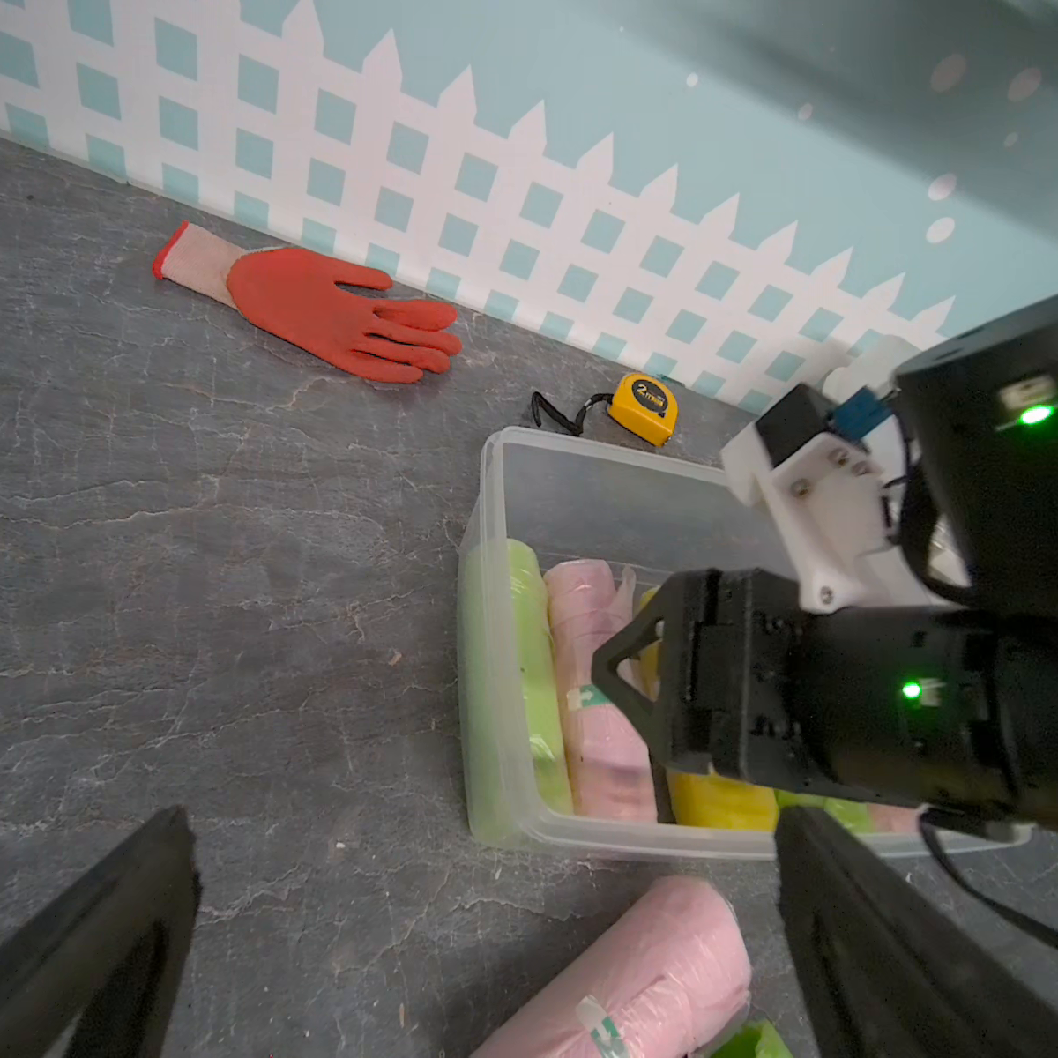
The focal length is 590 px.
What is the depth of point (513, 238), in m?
0.540
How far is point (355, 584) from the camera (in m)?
0.348
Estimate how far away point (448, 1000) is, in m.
0.253
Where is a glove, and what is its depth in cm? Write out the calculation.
Position in the image: (379, 339)
Opposite edges: (178, 231), (448, 363)
Size in the image = √((448 − 178)² + (363 − 231)²) = 301 px
True size ≈ 22.5 cm
Depth = focal length × true size ÷ size in the image = 590 × 22.5 ÷ 301 = 44.1 cm
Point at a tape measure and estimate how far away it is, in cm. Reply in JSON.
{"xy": [644, 402], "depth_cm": 51.5}
